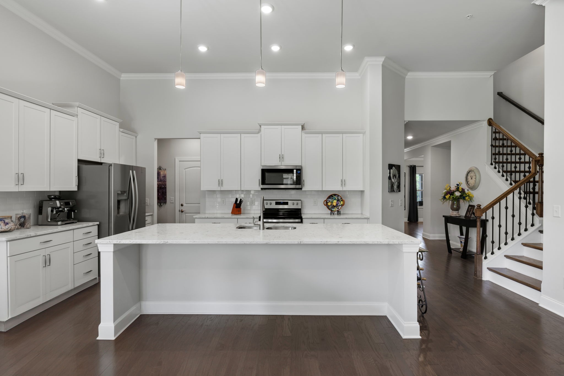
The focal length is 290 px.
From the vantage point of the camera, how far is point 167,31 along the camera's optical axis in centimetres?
389

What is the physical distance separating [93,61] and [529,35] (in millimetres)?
6510

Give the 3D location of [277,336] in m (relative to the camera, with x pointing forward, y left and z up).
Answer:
(2.49, 0.04, -1.29)

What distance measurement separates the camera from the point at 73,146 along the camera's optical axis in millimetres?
3721

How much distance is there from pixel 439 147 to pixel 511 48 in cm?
331

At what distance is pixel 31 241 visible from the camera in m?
2.85

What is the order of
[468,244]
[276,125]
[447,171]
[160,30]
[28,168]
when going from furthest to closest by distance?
[447,171]
[468,244]
[276,125]
[160,30]
[28,168]

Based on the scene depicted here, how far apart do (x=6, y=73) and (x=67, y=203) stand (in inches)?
62.4

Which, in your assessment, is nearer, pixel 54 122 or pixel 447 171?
pixel 54 122

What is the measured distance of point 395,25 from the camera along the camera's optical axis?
3.77 meters

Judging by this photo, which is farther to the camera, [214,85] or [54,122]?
[214,85]

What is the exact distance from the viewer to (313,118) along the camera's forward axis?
17.4 ft

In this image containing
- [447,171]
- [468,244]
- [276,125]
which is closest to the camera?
[276,125]

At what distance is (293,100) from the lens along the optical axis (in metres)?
5.32

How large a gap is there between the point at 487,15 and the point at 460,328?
3.67 metres

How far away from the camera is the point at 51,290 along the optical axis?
122 inches

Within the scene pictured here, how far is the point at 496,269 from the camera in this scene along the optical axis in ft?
13.1

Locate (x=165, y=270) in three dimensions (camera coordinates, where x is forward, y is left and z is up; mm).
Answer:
(2922, 1191, -838)

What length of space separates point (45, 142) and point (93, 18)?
1.65 metres

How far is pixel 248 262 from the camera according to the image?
113 inches

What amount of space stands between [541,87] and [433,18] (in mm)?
3328

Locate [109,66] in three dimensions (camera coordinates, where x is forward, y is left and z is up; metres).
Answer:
(4.93, 2.97, 2.09)

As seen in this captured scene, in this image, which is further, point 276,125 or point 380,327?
point 276,125
